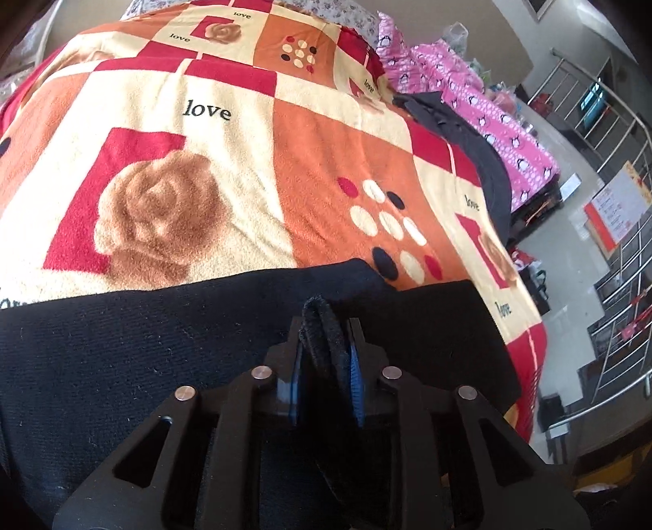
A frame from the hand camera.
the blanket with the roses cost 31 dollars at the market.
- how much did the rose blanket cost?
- 31 dollars
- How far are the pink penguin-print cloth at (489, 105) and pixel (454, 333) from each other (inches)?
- ~45.4 inches
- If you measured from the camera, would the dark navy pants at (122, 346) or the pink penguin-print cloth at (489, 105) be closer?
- the dark navy pants
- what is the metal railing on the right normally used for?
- keeping people from falling
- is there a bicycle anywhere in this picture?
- no, there isn't
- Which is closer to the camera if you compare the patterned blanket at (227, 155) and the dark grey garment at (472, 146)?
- the patterned blanket
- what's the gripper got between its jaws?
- it's pinching a fold of dark fabric.
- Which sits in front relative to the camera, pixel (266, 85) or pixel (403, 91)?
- pixel (266, 85)
